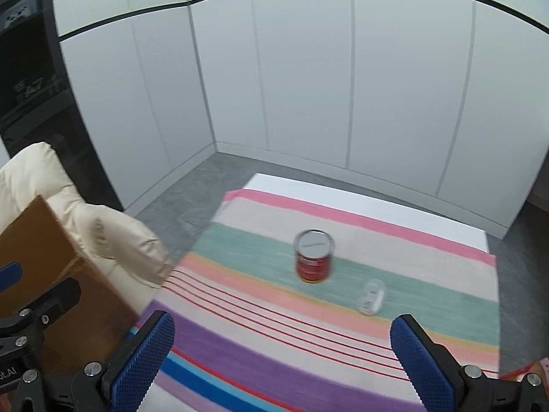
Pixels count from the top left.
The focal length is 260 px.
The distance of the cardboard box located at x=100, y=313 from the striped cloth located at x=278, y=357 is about 25.4 cm.
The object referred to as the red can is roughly 7.9 cm long.
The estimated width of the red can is 5.1 cm.
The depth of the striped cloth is 31.8 cm.
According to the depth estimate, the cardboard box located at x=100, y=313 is 28.5 cm from the camera.
